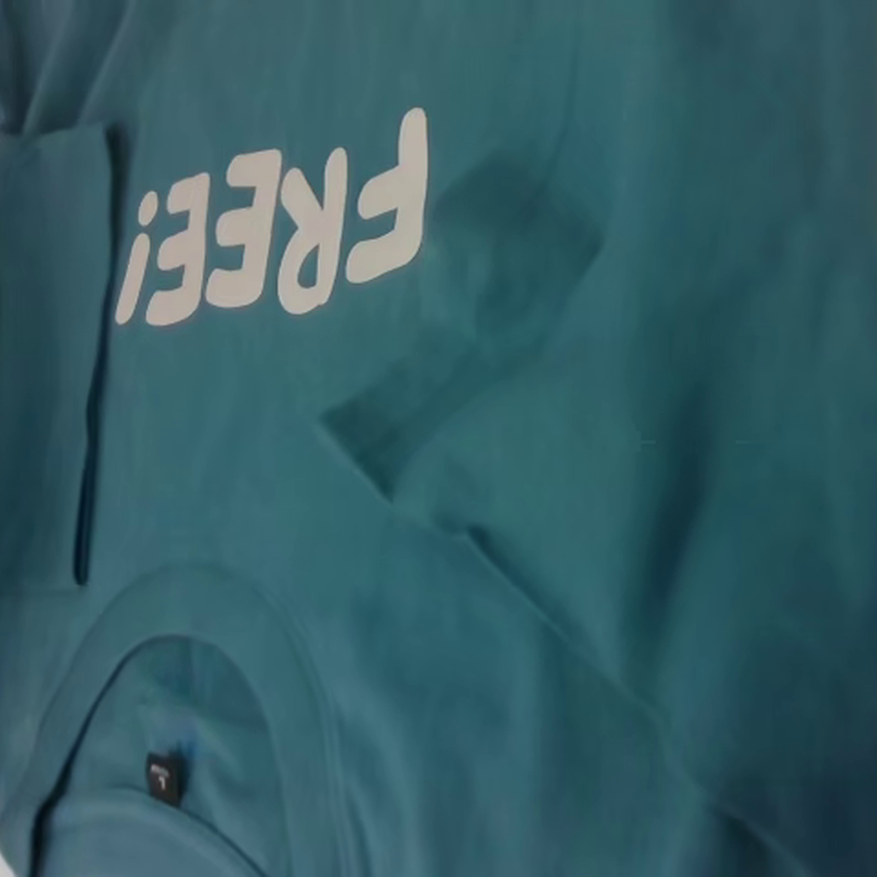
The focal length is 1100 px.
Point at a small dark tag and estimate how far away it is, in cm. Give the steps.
Pixel: (165, 768)
Edges: (164, 757), (164, 803)
Size in the image = 803 - 757 = 46 px
Real size ≈ 1.4 cm
Distance = focal length · real size / size in the image = 1100 · 1.4 / 46 = 33.5 cm
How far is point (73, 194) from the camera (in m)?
0.45
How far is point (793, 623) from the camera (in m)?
0.20
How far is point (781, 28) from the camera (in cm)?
22.2
